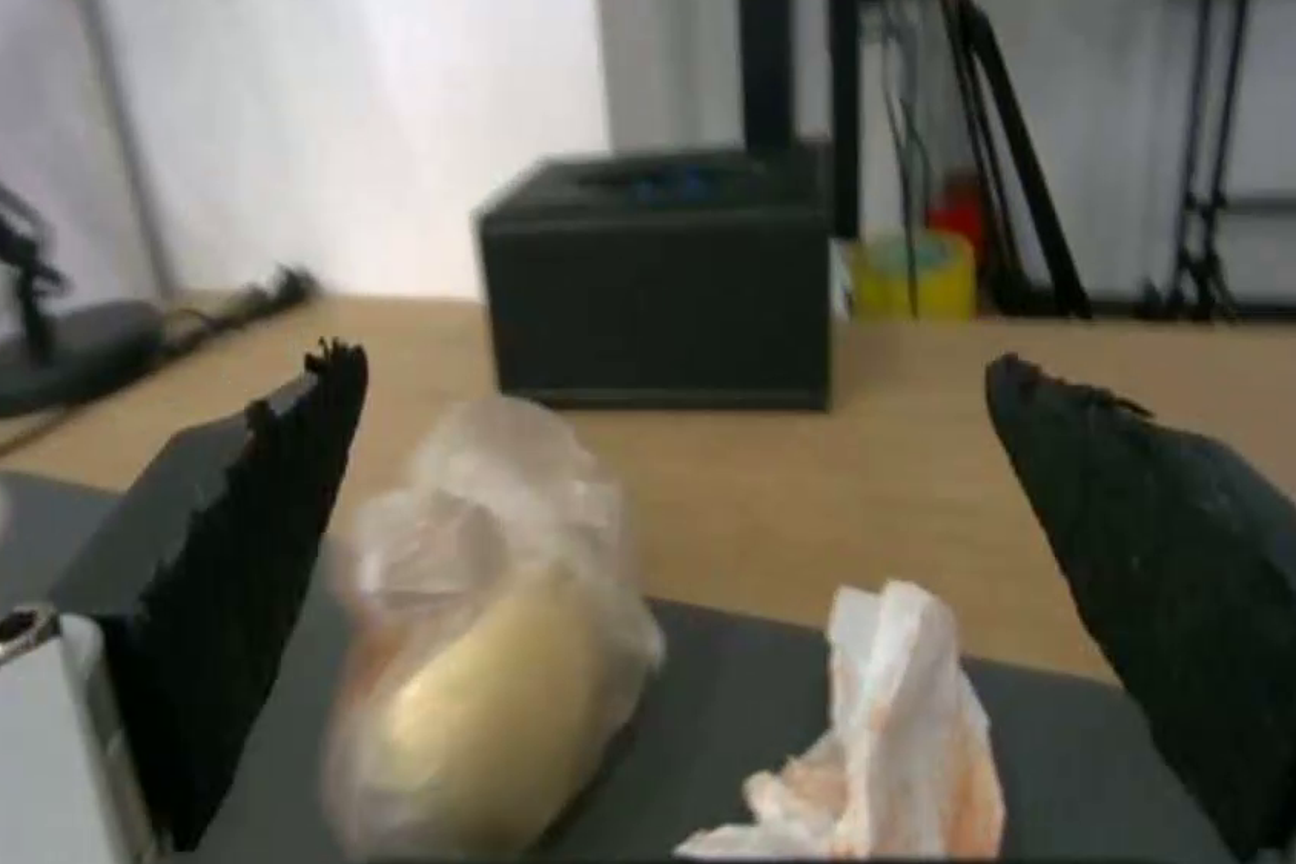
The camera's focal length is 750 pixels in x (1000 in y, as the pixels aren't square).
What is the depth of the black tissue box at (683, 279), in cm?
41.0
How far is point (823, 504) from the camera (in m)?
0.332
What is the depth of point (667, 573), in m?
0.309
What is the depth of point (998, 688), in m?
0.243
